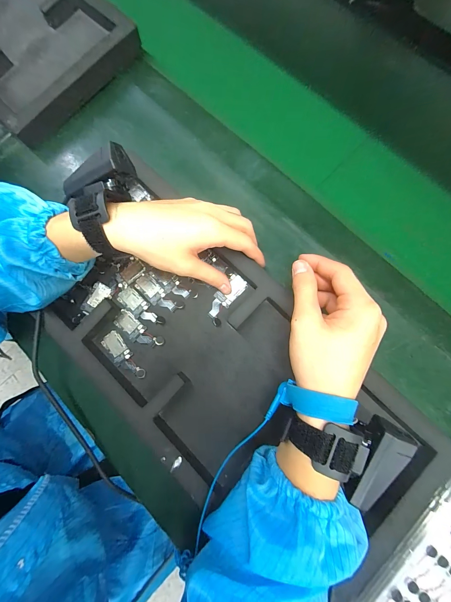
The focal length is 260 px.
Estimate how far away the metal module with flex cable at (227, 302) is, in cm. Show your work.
Edges: (241, 277), (211, 319)
Real size ≈ 6.1 cm
Size in pixels = √((241 - 211)² + (319 - 277)²) = 52 px
Distance from the camera = focal length · real size / size in pixels = 260 · 6.1 / 52 = 30.5 cm
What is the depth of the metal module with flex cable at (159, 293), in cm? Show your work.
Edges: (137, 278), (178, 310)
Real size ≈ 6.2 cm
Size in pixels = √((178 - 137)² + (310 - 278)²) = 52 px
Distance from the camera = focal length · real size / size in pixels = 260 · 6.2 / 52 = 31.0 cm
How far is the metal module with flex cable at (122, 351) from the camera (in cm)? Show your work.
Edges: (108, 332), (142, 379)
Real size ≈ 6.6 cm
Size in pixels = √((142 - 108)² + (379 - 332)²) = 58 px
Distance from the camera = focal length · real size / size in pixels = 260 · 6.6 / 58 = 29.6 cm
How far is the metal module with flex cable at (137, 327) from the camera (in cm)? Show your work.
Edges: (120, 310), (164, 344)
Real size ≈ 6.5 cm
Size in pixels = √((164 - 120)² + (344 - 310)²) = 56 px
Distance from the camera = focal length · real size / size in pixels = 260 · 6.5 / 56 = 30.2 cm
